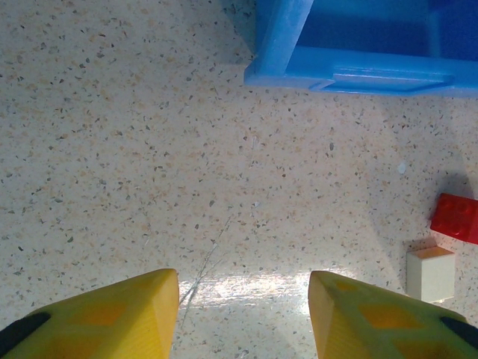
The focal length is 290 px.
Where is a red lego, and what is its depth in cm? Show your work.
Location: (455, 217)
Endpoints: (453, 237), (463, 197)
Size in pixels = sqrt((463 - 453)^2 + (237 - 197)^2) = 41 px
Actual size ≈ 3.1 cm
Depth = focal length * actual size / size in pixels = 290 * 3.1 / 41 = 21.9 cm
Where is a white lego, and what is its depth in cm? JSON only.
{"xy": [430, 267], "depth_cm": 22.5}
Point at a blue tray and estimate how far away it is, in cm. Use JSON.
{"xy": [347, 61], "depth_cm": 14.5}
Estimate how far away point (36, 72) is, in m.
0.166
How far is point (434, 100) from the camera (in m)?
0.223
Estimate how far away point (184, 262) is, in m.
0.199
